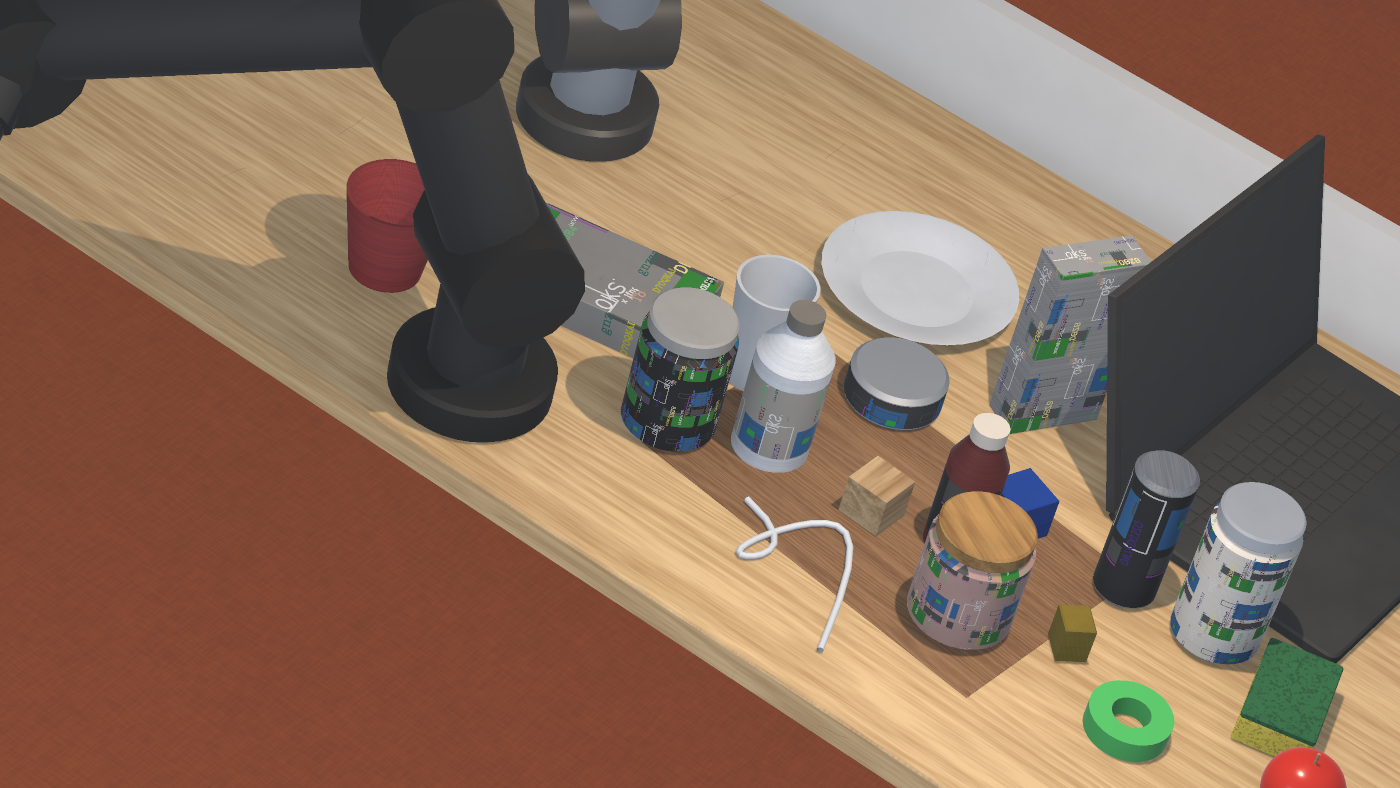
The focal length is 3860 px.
How far apart, point to point, are the bottle located at (785,391) and the sponge located at (1287,699) in m? Tell me briefly. -> About 0.47 meters.
what is distance of the bottle located at (785,391) to the camera
In m, please. Tell me briefly. -> Approximately 3.09 meters.
Depth to the block located at (1072,633), please. In m, please. Tell me briefly. -> 3.03 meters or so.
How much farther off is the surface at (305,402) than the jar located at (1238,573) in m? Tell me briefly. -> Roughly 1.11 meters.
Please tell me the depth of the surface at (873,710) as seen from the camera. In m, please. Tell me briefly. -> Estimated at 2.97 meters.
